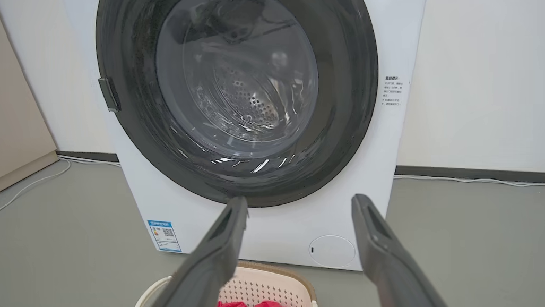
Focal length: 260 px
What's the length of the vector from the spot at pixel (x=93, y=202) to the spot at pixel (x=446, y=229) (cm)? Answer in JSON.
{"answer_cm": 124.9}
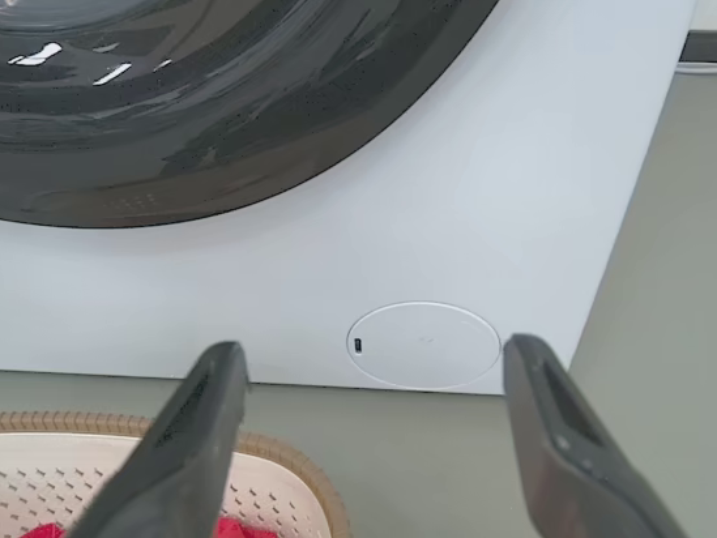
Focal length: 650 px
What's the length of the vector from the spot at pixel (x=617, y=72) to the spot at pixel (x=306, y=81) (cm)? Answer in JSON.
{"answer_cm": 14.1}
